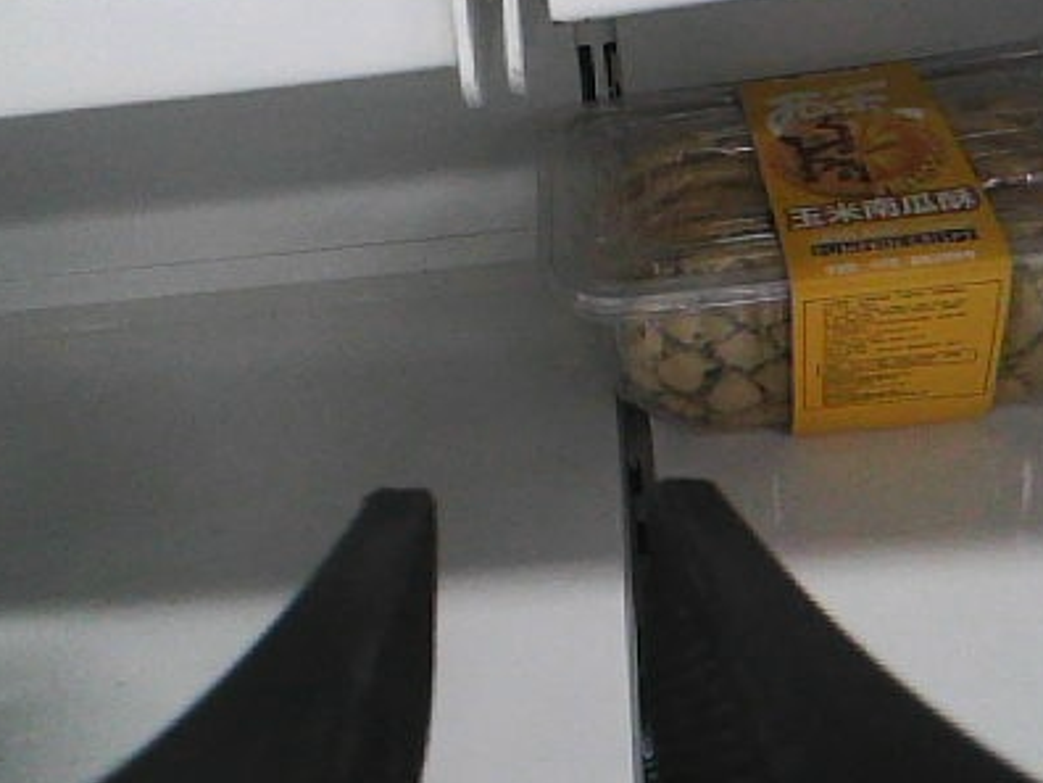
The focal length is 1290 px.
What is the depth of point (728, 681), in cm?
8.4
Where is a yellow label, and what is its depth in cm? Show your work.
Pixel: (875, 230)
Edge pixels: (785, 261), (1001, 228)
Apparent size = sqrt((1001 - 785)**2 + (261 - 228)**2) = 219 px
Actual size ~ 7.4 cm
Distance from the camera = focal length * actual size / apparent size = 1290 * 7.4 / 219 = 43.6 cm
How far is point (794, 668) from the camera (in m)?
0.084
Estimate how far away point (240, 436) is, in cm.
56.2
